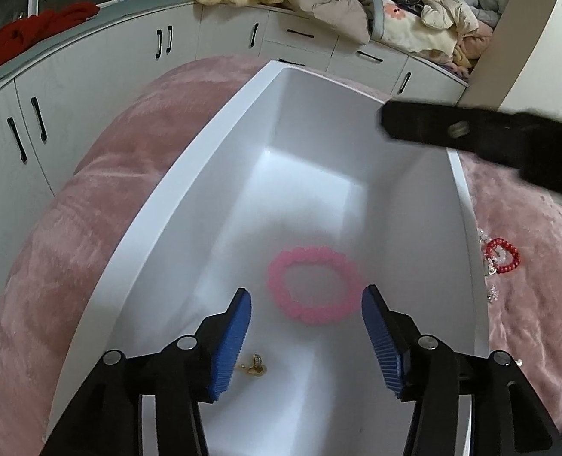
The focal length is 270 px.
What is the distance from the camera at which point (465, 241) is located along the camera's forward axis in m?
0.133

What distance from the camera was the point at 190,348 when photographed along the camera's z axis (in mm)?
74

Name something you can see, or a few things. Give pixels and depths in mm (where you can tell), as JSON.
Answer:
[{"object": "pink bead bracelet", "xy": [316, 285]}, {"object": "white tray", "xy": [198, 171], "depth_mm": 120}, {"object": "pink blanket", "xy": [87, 231], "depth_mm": 181}]

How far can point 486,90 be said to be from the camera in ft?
2.673

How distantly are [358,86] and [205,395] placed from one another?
1.526 ft

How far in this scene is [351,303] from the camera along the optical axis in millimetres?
201

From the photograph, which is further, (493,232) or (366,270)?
(493,232)

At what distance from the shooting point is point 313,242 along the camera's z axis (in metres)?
0.225

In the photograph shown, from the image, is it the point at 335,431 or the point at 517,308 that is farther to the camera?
the point at 517,308

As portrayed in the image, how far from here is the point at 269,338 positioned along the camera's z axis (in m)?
0.177

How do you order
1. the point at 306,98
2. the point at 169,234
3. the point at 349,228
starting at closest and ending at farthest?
the point at 169,234, the point at 306,98, the point at 349,228

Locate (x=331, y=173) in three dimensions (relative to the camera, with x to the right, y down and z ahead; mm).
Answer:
(54, -58, 274)

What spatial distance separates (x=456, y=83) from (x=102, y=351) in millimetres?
1514

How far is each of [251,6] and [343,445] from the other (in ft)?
4.671

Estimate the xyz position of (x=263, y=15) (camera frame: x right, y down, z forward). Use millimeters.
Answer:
(-109, -992, 940)

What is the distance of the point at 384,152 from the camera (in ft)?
0.765

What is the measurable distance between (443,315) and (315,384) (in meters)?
0.100

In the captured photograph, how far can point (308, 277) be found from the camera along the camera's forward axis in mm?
208
